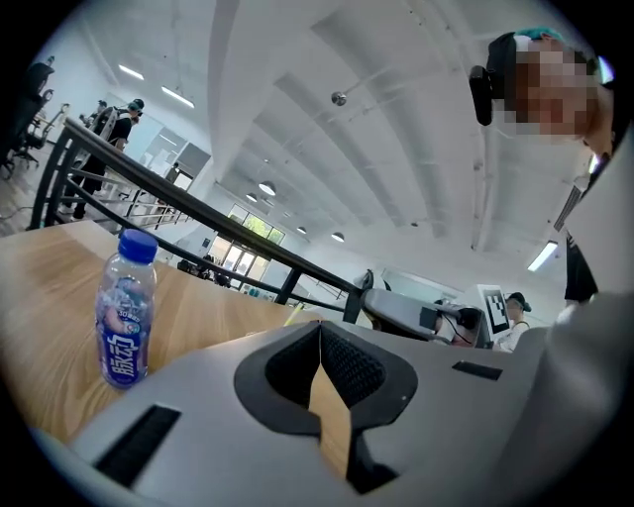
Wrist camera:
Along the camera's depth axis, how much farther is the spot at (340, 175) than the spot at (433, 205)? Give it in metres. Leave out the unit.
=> 0.84
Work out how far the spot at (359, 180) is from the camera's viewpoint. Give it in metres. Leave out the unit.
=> 3.94
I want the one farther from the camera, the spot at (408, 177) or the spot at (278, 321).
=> spot at (408, 177)
